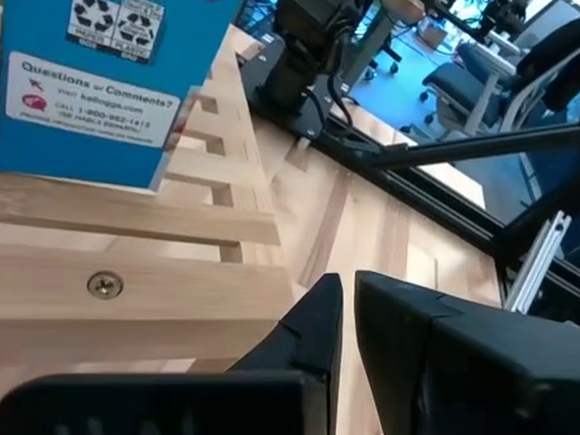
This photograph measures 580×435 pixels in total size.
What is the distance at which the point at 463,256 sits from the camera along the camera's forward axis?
52.9 cm

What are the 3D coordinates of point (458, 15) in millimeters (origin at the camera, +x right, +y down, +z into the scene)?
(939, -1126, 2237)

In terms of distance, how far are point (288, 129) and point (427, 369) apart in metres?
0.463

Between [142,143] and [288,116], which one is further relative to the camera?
[288,116]

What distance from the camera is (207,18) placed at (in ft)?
0.300

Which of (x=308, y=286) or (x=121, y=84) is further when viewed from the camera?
(x=308, y=286)

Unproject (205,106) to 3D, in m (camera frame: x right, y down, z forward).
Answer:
(-0.039, -0.051, 0.190)

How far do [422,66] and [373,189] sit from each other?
9.857 ft

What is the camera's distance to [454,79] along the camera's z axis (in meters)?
2.171

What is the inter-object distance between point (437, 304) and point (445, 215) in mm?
506

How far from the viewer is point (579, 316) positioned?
56.7cm

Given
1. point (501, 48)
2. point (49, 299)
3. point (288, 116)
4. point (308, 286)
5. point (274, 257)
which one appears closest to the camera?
point (49, 299)

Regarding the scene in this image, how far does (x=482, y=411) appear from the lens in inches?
1.54

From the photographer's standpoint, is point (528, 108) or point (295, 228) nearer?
point (295, 228)

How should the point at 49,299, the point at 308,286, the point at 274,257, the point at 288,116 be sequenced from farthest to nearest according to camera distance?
the point at 288,116, the point at 308,286, the point at 274,257, the point at 49,299

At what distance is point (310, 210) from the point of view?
17.91 inches

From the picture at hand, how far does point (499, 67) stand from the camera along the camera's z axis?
6.717 feet

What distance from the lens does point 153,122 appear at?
0.359 feet

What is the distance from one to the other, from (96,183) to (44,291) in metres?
0.036

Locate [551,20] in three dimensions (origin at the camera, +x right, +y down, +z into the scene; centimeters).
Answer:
(142.7, -107.2, 215.4)

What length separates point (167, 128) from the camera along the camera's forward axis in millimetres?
112

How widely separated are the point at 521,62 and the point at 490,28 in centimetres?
28.9

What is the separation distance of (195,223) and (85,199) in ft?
0.109
